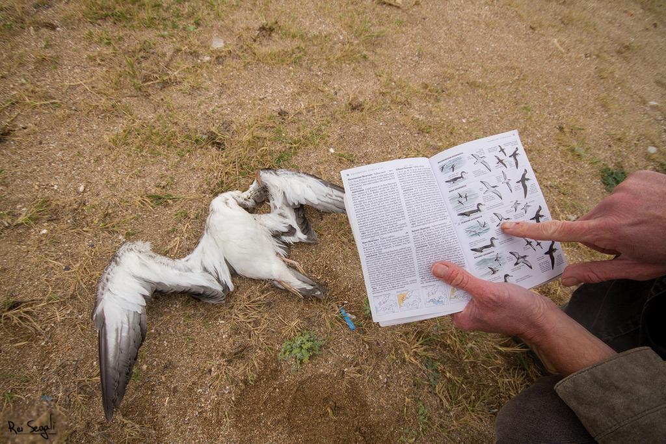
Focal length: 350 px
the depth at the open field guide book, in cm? 45.1 centimetres
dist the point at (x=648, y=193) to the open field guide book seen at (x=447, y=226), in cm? 20.3 centimetres
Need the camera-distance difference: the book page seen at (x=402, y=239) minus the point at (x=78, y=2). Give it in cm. -20.8 centimetres
